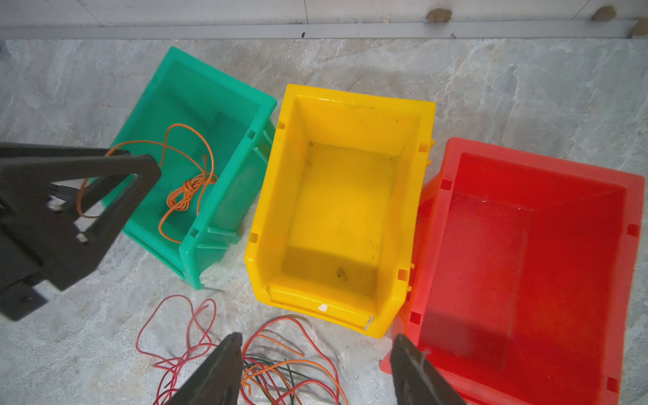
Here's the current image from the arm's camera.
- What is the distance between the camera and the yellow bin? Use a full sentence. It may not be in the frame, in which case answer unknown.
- The picture puts the yellow bin at a depth of 19.8 centimeters.
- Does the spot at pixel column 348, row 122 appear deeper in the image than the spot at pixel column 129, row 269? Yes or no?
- no
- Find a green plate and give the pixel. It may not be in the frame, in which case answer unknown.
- unknown
